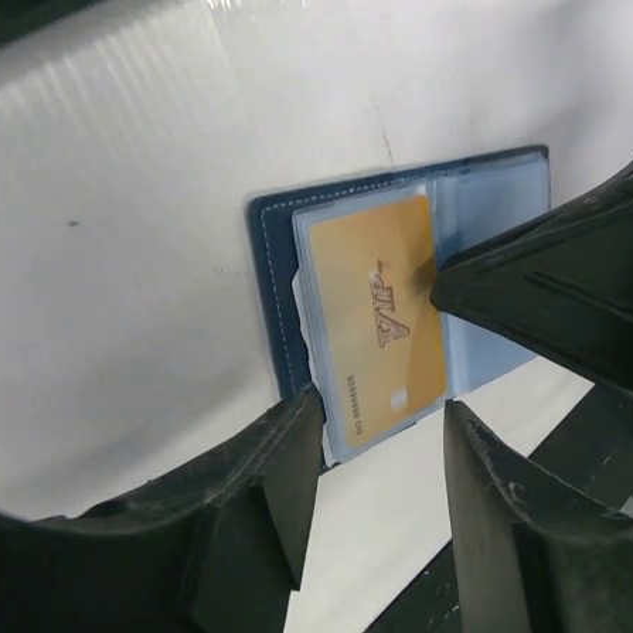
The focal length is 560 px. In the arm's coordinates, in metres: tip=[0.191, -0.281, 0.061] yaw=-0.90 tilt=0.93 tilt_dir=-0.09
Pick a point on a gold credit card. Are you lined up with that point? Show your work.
Gold credit card: at (373, 255)
Where the gripper would land, going straight down: (279, 361)
Error right in the picture ≈ 0.037 m
Error up in the picture ≈ 0.033 m
Picture right, in the arm's axes = (cos(yaw), sin(yaw)) = (cos(-0.90), sin(-0.90)) = (0.622, -0.783)
Picture up, in the arm's axes = (-sin(yaw), cos(yaw)) = (0.783, 0.622)
Move = error right × picture right + error up × picture up = 0.037 × (0.622, -0.783) + 0.033 × (0.783, 0.622) = (0.049, -0.008) m
Target = tip + move = (0.191, -0.281) + (0.049, -0.008) = (0.240, -0.289) m
Length of the move = √(0.049² + (-0.008)²) = 0.050 m
Lined up (within 0.02 m)? 0.050 ≥ 0.02, so no
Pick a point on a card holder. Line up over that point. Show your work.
Card holder: at (426, 213)
Where the gripper would land, going straight down: (279, 361)
Error right in the picture ≈ 0.064 m
Error up in the picture ≈ 0.047 m
Picture right, in the arm's axes = (cos(yaw), sin(yaw)) = (cos(-0.90), sin(-0.90)) = (0.622, -0.783)
Picture up, in the arm's axes = (-sin(yaw), cos(yaw)) = (0.783, 0.622)
Move = error right × picture right + error up × picture up = 0.064 × (0.622, -0.783) + 0.047 × (0.783, 0.622) = (0.077, -0.021) m
Target = tip + move = (0.191, -0.281) + (0.077, -0.021) = (0.268, -0.302) m
Length of the move = √(0.077² + (-0.021)²) = 0.080 m
Lined up to begin with (within 0.02 m)? 0.080 ≥ 0.02, so no
